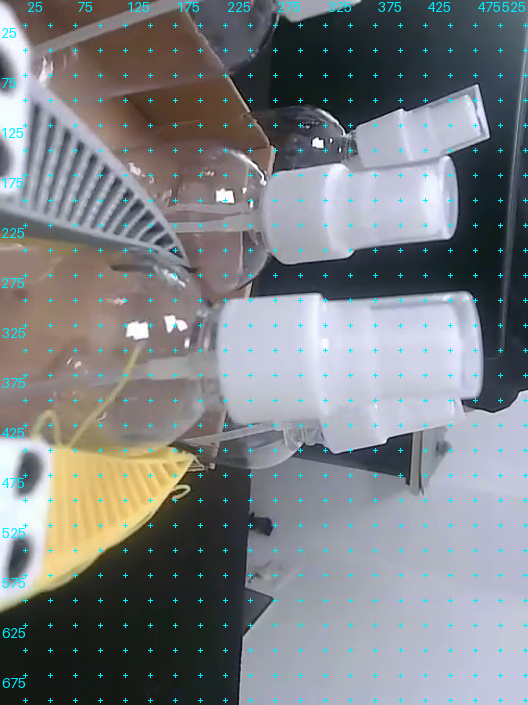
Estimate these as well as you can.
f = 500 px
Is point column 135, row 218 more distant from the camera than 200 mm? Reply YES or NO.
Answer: NO
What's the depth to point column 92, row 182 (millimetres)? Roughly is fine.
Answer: approximately 86 mm
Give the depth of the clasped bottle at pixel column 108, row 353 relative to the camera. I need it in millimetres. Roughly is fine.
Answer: approximately 92 mm
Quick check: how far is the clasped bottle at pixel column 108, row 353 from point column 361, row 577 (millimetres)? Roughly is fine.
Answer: approximately 1379 mm
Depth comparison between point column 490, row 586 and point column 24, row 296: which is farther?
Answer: point column 490, row 586
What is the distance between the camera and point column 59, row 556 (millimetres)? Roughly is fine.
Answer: approximately 79 mm
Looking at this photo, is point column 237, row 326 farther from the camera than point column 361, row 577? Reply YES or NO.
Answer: NO
